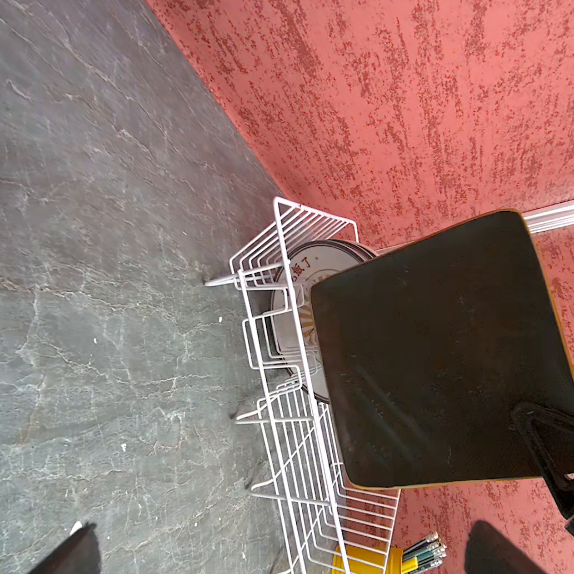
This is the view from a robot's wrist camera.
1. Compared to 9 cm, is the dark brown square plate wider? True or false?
True.
